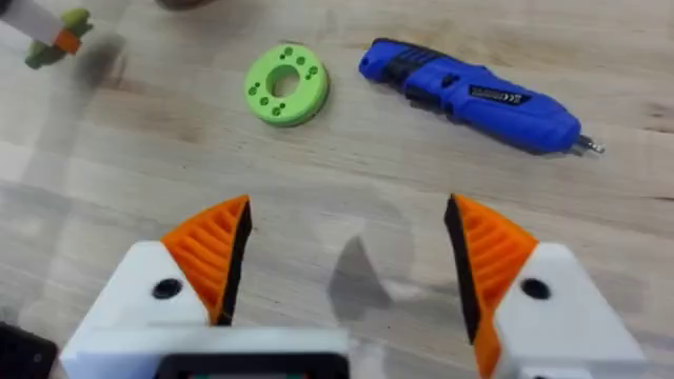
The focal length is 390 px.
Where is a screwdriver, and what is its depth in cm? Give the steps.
Position in the image: (455, 87)
Opposite edges: (368, 50), (604, 151)
Span in pixels = √((604 − 368)² + (151 − 50)²) = 257 px
Real span ≈ 23.3 cm
Distance from the camera = focal length × real span ÷ span in pixels = 390 × 23.3 ÷ 257 = 35.4 cm
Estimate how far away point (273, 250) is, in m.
0.387
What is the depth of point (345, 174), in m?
0.389
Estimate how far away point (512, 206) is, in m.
0.350
